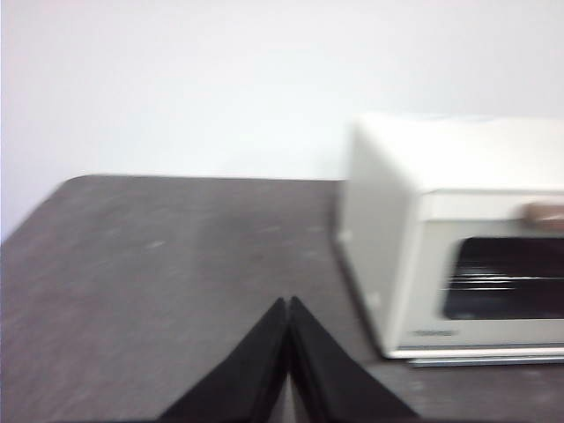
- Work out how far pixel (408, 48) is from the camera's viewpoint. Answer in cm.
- Approx. 70.2 cm.
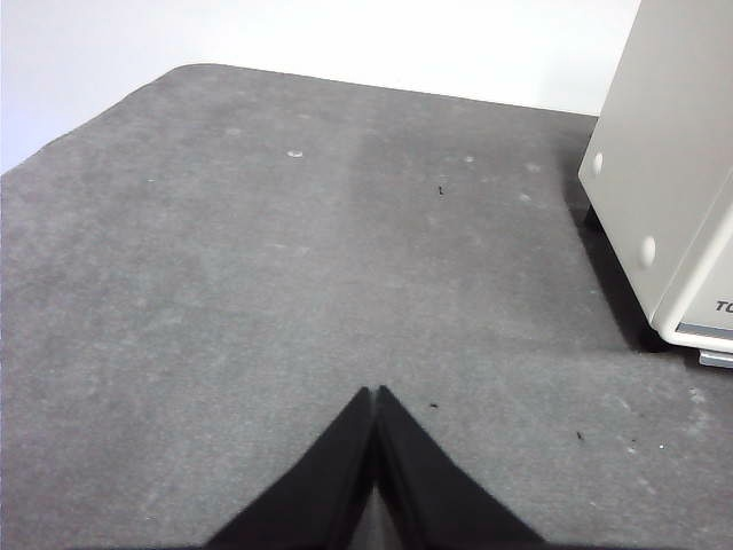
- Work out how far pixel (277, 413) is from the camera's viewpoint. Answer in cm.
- Approx. 25.8 cm.
